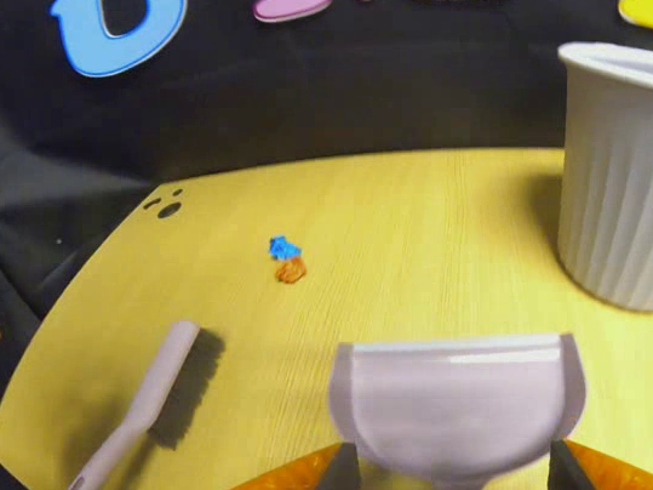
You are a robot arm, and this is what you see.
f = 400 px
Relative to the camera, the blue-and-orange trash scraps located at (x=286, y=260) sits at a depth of 46 centimeters.
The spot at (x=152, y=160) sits 78 centimeters from the camera.
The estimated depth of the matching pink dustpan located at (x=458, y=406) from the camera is 26 centimeters.
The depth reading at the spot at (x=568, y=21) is 42 centimeters.
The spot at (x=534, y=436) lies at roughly 22 centimeters from the camera.
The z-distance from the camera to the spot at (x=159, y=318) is 46 centimeters.
